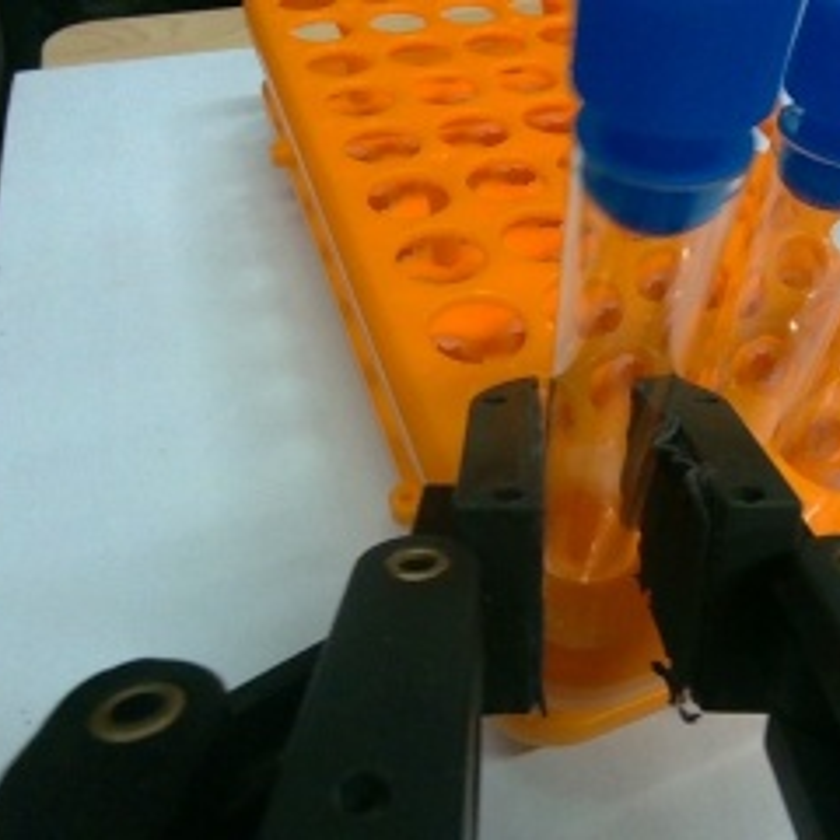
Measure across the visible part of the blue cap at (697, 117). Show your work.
Real size ≈ 1.4 cm
Opposite edges: (579, 117), (764, 117)
Apparent size = 764 − 579 = 185 px
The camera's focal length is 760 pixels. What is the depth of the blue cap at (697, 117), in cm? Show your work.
Distance = focal length × real size / apparent size = 760 × 1.4 / 185 = 5.8 cm
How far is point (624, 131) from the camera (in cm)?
5.7
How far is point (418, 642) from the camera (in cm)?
6.1
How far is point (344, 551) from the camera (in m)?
0.164
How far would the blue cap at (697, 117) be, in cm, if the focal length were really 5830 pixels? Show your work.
Distance = focal length × real size / apparent size = 5830 × 1.4 / 185 = 44.1 cm
